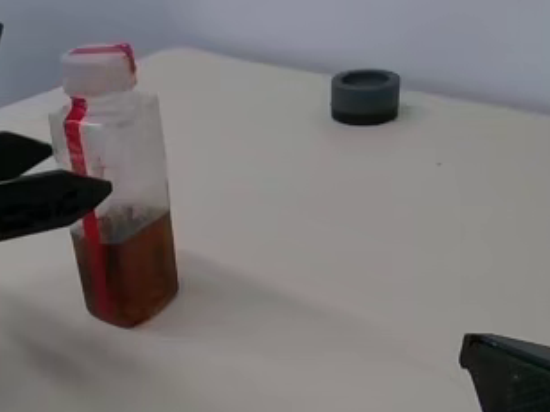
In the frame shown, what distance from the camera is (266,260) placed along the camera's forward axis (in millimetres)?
469

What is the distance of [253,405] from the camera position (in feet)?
1.141

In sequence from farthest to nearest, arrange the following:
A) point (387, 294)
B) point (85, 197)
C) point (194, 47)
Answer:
point (194, 47), point (387, 294), point (85, 197)

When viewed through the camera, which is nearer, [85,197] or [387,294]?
[85,197]

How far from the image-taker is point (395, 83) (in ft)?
2.219

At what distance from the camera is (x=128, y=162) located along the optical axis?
0.362 meters

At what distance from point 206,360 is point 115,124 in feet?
0.445

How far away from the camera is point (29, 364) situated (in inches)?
14.77

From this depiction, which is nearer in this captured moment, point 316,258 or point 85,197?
point 85,197

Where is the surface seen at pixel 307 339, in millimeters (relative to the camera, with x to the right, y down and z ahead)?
(18, 75, 396)

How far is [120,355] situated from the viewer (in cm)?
38.2

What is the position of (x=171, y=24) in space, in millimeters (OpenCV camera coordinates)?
(-131, -225, 899)

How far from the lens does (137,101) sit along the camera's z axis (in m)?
0.363

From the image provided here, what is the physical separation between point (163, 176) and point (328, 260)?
13.2 centimetres

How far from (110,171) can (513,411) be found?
11.43 inches

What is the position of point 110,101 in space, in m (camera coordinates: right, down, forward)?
(-0.082, -0.052, 0.351)

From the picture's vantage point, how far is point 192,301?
42.9 cm

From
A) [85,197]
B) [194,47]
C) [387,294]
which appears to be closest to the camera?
[85,197]

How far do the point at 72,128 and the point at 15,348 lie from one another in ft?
0.452

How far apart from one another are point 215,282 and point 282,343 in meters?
0.074

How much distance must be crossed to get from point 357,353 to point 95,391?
0.142m

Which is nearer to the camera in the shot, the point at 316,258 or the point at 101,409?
the point at 101,409

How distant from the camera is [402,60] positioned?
755mm
